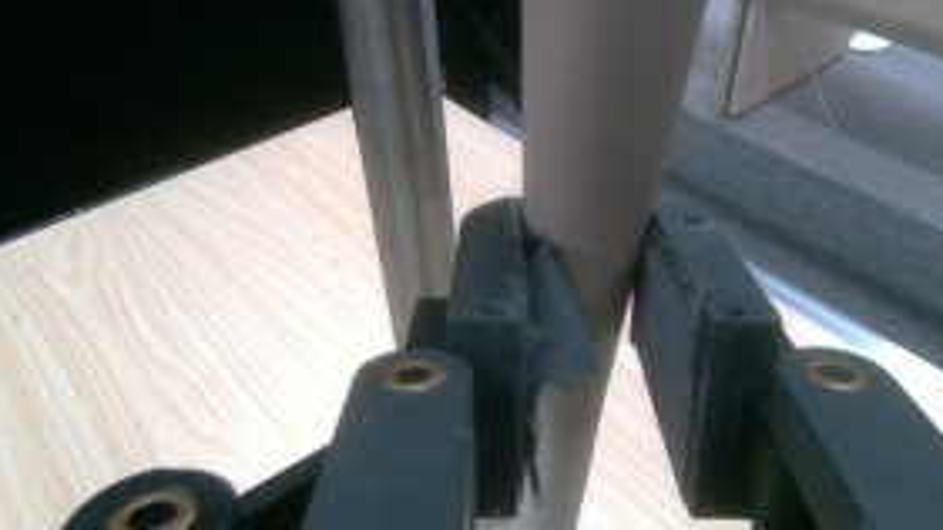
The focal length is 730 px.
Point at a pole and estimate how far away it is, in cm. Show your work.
Pixel: (380, 58)
Endpoints: (351, 74), (437, 63)
Apparent size = sqrt((437 - 351)^2 + (74 - 63)^2) = 87 px
Real size ≈ 1.6 cm
Depth = focal length * real size / apparent size = 730 * 1.6 / 87 = 13.4 cm
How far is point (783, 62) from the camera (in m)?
1.96
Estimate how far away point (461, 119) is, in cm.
68.5
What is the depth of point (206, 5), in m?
0.74
